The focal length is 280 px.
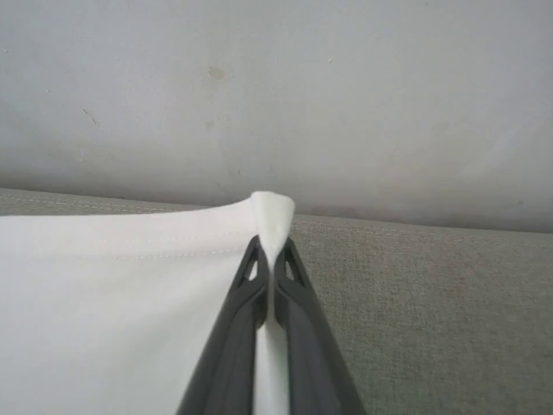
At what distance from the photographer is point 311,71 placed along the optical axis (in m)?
0.165

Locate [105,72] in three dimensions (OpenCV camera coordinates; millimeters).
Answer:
(-114, -89, 183)

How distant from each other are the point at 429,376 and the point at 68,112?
0.298 m

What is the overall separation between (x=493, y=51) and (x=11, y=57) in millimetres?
291

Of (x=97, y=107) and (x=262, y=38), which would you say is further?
(x=97, y=107)

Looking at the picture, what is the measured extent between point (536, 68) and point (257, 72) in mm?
151

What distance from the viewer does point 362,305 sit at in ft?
0.485

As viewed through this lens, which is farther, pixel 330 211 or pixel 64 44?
pixel 330 211

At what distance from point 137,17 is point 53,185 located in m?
0.283

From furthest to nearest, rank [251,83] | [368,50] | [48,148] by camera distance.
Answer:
[48,148], [251,83], [368,50]

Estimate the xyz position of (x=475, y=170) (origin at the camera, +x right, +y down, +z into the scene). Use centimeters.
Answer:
(15.6, -2.9, 22.3)

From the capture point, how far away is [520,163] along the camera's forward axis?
8.24 inches

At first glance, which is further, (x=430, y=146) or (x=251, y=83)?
(x=430, y=146)

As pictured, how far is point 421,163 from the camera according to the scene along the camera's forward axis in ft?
0.733

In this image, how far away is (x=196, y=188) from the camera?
0.301 meters

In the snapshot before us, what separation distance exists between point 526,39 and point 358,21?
0.276 ft

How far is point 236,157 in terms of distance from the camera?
24.8cm

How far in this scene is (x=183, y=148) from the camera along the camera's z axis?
24.7cm

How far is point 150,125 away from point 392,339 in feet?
0.727

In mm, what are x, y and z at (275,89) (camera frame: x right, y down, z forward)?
(-1, -75, 179)

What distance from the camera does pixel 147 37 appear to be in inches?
6.22

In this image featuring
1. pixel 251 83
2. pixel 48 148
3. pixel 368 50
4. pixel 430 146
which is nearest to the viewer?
pixel 368 50

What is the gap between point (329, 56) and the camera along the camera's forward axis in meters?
0.156
